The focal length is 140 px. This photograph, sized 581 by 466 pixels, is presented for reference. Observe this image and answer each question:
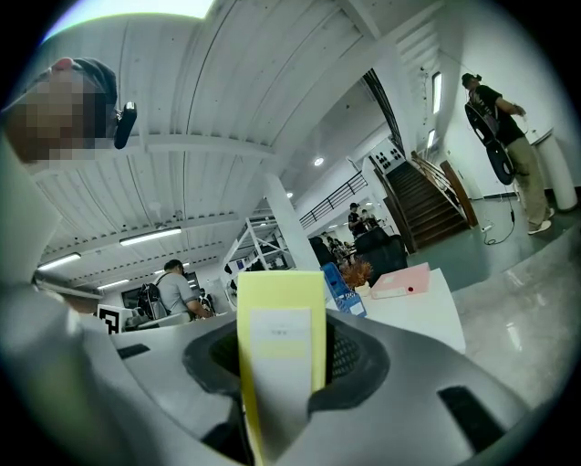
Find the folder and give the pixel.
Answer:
[280, 337]

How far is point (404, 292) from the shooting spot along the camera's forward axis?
54.1 cm

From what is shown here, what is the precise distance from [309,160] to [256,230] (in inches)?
230.15

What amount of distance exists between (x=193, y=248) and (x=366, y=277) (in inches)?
188.38

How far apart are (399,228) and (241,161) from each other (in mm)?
3142

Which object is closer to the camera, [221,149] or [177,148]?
[177,148]

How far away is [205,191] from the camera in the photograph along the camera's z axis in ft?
6.96

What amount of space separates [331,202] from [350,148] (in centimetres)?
311.7

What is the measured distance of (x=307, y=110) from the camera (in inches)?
54.09

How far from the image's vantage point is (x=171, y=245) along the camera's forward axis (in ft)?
9.99

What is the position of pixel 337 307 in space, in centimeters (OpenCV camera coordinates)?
(30.5, 47.6, 79.2)

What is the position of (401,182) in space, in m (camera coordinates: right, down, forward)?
(3.949, -1.819, 3.975)

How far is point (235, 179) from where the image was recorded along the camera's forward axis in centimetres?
222.5

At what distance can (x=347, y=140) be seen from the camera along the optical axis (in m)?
5.79

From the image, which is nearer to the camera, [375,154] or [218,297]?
[218,297]

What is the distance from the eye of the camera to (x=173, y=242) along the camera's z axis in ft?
9.76

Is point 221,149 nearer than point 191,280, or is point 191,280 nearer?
point 221,149

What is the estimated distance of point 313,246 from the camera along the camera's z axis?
7.426ft
